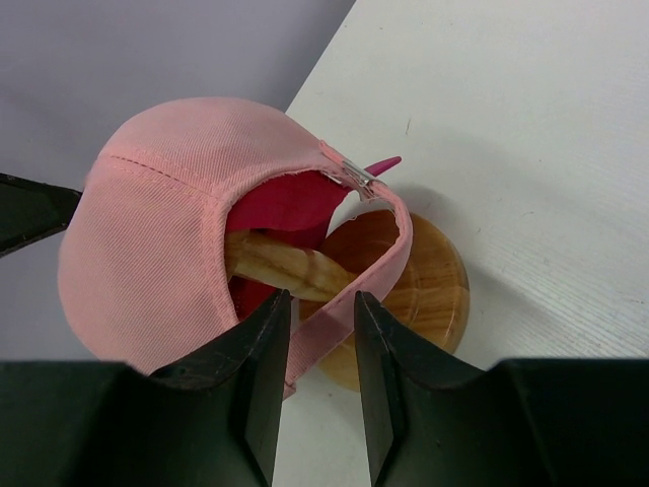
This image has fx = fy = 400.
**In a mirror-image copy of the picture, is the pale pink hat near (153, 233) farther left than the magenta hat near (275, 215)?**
No.

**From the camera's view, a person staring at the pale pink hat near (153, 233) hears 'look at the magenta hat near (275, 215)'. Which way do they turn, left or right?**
Right.

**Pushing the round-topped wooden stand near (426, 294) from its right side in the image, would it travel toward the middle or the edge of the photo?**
The middle.

